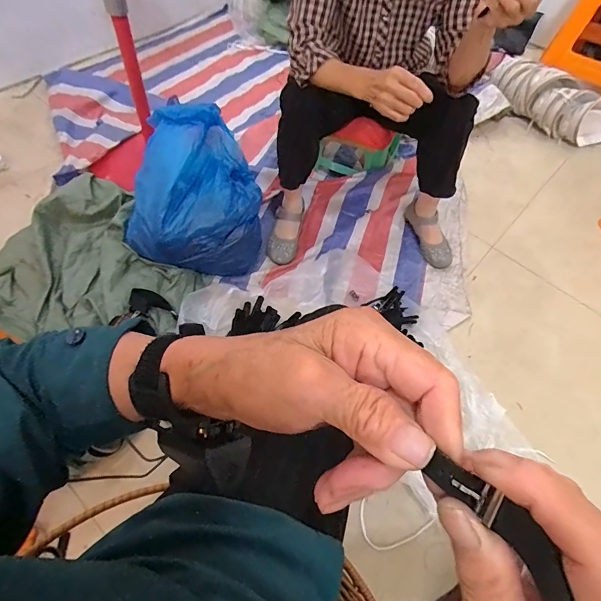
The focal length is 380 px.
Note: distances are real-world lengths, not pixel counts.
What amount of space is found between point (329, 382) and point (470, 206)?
4.236ft

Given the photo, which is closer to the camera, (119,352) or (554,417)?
(119,352)

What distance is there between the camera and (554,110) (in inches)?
58.08

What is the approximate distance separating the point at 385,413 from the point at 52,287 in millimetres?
1165

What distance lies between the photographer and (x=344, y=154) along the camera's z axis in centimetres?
137.4

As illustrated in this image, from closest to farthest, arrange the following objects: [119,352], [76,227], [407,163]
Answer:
[119,352]
[76,227]
[407,163]

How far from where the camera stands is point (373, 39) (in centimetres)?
85.0

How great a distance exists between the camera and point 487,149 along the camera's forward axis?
4.647 feet

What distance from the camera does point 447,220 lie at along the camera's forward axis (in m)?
1.234

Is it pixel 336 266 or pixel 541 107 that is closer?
pixel 336 266

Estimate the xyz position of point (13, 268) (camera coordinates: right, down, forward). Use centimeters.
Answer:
(-86.6, -9.8, 114.6)

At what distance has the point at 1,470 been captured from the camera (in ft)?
0.740

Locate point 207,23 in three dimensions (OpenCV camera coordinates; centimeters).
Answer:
(-45.8, -135.7, 186.0)

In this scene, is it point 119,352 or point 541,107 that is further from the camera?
point 541,107

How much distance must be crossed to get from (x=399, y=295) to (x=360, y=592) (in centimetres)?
71.7

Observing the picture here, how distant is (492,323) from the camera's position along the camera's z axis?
1.049m

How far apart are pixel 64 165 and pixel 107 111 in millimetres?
354

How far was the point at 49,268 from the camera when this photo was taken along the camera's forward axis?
105.6 centimetres

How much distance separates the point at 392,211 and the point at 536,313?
51.4 centimetres

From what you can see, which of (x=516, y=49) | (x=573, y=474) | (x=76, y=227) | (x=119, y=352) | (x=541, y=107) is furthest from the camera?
(x=516, y=49)

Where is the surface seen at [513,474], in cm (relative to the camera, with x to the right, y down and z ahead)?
(7.1, 5.8, 12.7)

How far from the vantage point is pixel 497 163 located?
4.546 feet

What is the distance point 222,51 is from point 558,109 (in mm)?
1419
